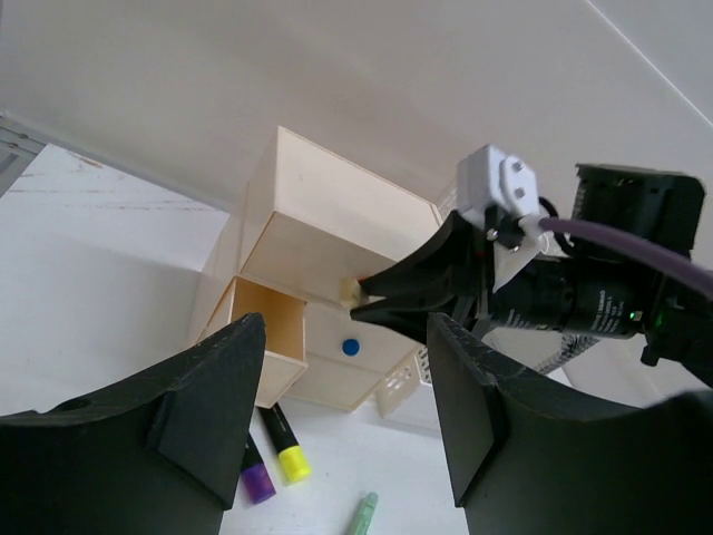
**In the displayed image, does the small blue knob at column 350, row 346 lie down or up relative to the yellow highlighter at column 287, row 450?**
Up

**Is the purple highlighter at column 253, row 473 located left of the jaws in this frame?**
Yes

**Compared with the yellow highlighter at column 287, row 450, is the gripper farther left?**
No

